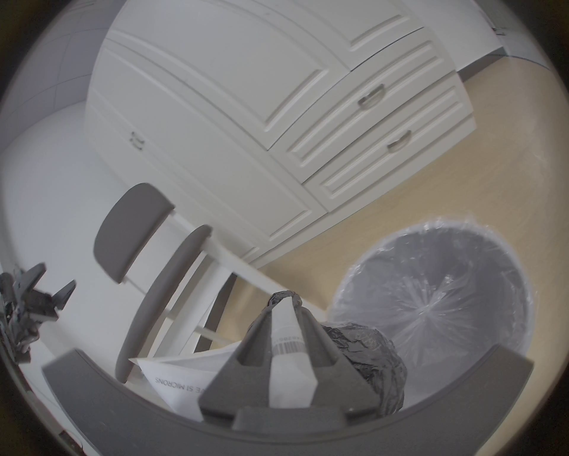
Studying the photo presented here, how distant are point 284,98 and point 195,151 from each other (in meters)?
0.43

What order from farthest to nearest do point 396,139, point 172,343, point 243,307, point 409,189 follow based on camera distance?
point 243,307 > point 409,189 > point 396,139 > point 172,343

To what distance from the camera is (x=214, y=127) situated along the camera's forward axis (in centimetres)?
49.6

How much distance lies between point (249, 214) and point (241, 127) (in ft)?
1.29

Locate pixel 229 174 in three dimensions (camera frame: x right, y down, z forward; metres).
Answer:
(-0.237, -0.231, 0.622)

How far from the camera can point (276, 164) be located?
0.57m

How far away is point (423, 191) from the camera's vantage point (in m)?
0.42

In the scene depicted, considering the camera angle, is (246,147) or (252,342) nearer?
(252,342)

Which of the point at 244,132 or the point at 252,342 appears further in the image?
the point at 244,132

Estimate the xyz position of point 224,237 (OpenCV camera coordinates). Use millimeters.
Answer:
(-363, 55, 891)

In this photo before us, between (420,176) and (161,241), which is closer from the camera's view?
(420,176)

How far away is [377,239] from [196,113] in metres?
0.82

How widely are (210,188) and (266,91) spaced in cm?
48.6

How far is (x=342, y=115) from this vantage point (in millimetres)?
413

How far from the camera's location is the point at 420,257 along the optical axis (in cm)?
16.7

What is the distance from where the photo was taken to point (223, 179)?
642 millimetres

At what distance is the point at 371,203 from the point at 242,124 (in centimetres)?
60.6

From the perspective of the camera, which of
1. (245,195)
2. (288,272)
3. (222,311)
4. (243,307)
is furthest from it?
(222,311)

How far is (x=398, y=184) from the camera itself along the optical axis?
53.6 centimetres

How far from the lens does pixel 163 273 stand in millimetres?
200

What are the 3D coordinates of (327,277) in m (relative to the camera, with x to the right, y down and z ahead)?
(0.161, 0.183, 0.552)

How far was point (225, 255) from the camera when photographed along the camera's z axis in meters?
0.26

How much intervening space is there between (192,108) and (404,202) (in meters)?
0.88
